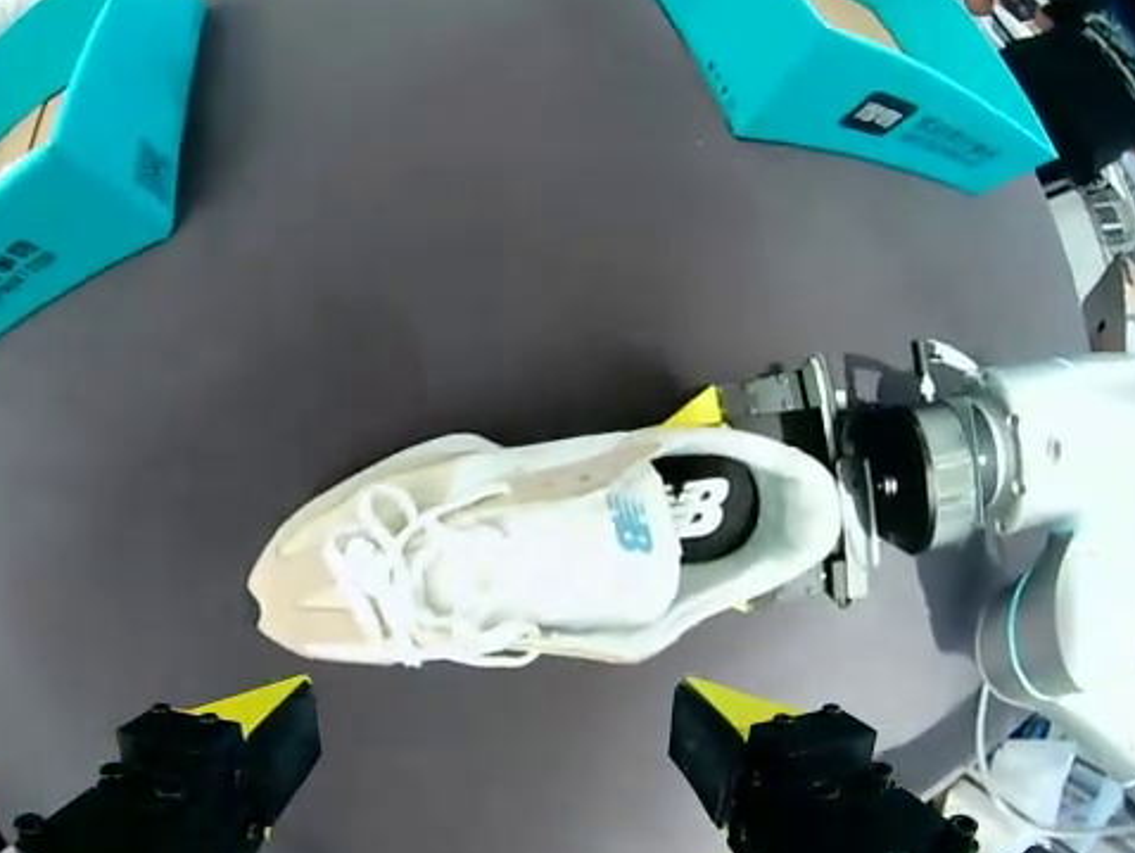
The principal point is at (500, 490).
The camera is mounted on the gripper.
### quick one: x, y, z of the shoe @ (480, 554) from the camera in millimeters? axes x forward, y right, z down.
193, -7, 22

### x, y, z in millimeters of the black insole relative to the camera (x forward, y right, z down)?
248, 112, -3

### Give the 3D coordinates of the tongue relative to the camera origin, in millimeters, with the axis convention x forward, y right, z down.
191, 33, 25

